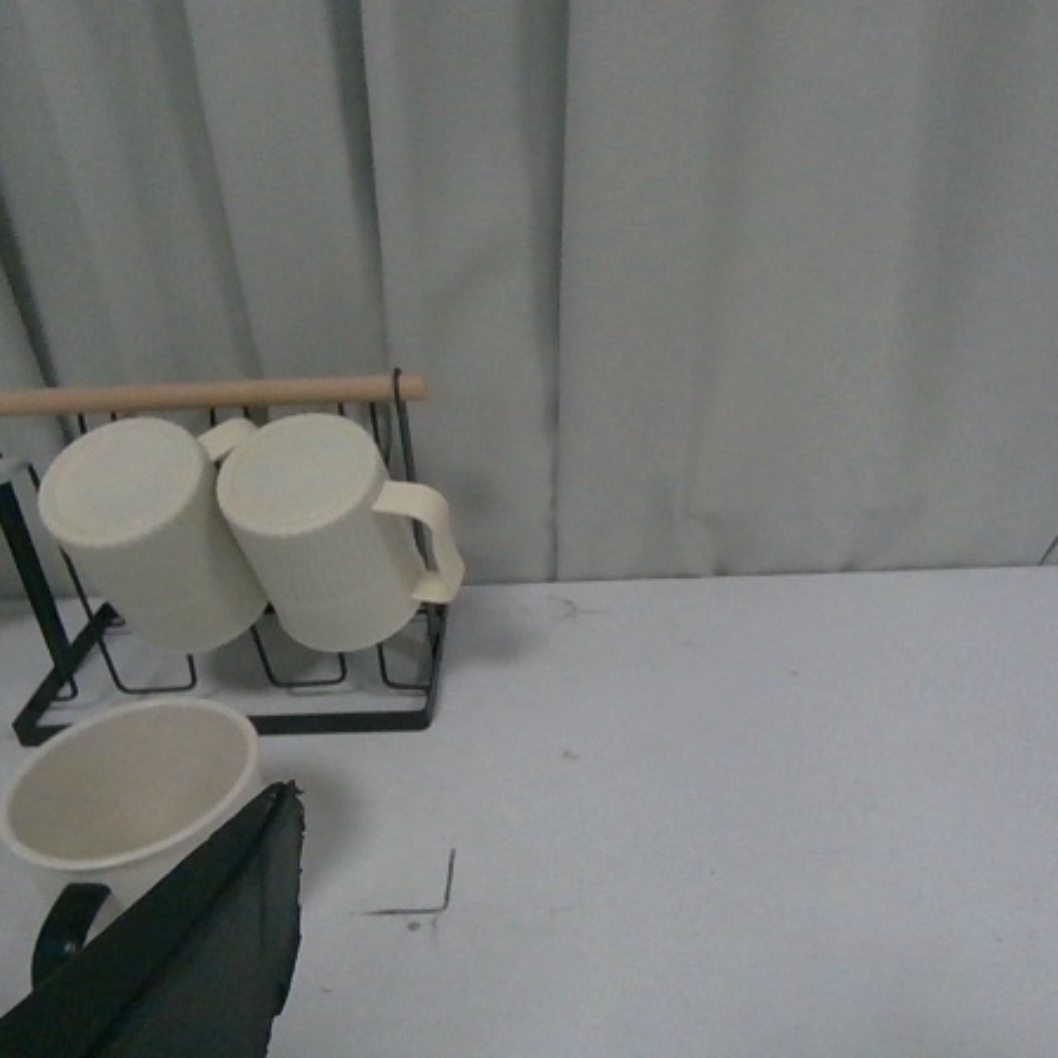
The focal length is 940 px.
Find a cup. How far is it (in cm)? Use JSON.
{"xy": [315, 508], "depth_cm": 41.2}
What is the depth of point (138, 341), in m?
0.52
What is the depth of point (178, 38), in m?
0.44
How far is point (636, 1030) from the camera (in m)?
0.36
